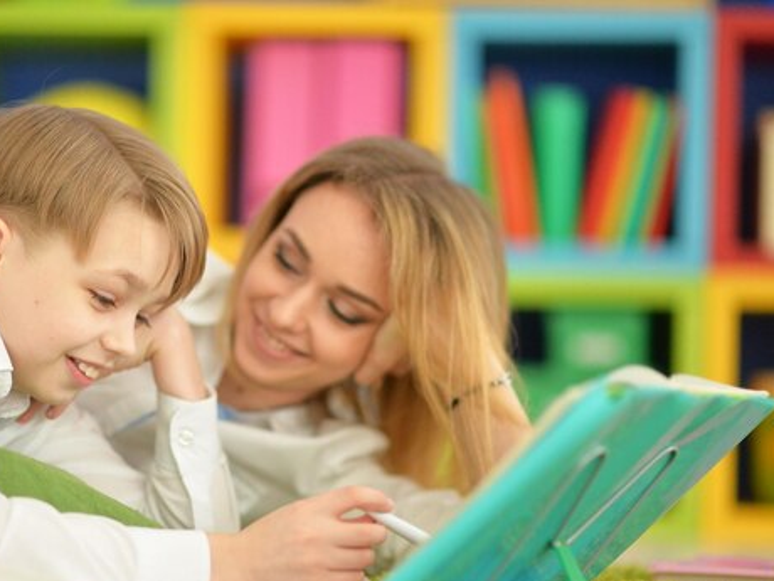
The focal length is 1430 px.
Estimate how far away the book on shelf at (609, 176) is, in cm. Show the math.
Opposite edges: (625, 86), (594, 242)
True size ≈ 31.2 cm
Size in the image = √((625 - 594)² + (242 - 86)²) = 159 px
Distance from the camera = focal length · true size / size in the image = 1430 · 31.2 / 159 = 280.6 cm
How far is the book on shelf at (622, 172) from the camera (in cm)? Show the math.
Opposite edges: (629, 88), (606, 240)
True size ≈ 30.1 cm
Size in the image = √((629 - 606)² + (240 - 88)²) = 154 px
Distance from the camera = focal length · true size / size in the image = 1430 · 30.1 / 154 = 279.5 cm
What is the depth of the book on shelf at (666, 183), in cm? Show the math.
Opposite edges: (676, 101), (646, 241)
True size ≈ 28.4 cm
Size in the image = √((676 - 646)² + (241 - 101)²) = 143 px
Distance from the camera = focal length · true size / size in the image = 1430 · 28.4 / 143 = 284.0 cm
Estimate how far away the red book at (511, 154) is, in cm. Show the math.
Opposite edges: (499, 67), (520, 242)
True size ≈ 34.6 cm
Size in the image = √((520 - 499)² + (242 - 67)²) = 176 px
Distance from the camera = focal length · true size / size in the image = 1430 · 34.6 / 176 = 281.1 cm
